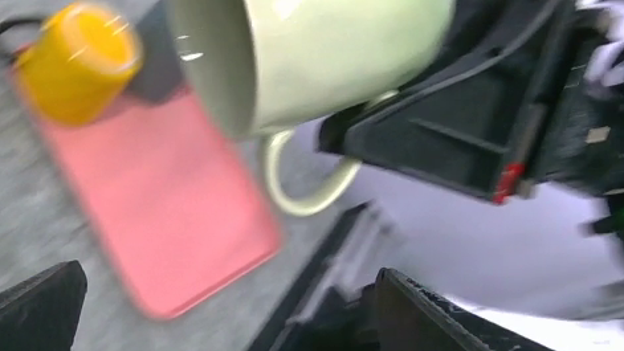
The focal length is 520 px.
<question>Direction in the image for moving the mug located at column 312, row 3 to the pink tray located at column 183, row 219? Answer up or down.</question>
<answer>down</answer>
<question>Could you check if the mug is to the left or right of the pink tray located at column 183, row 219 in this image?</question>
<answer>right</answer>
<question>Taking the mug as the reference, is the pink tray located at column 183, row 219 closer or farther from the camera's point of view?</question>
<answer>farther</answer>
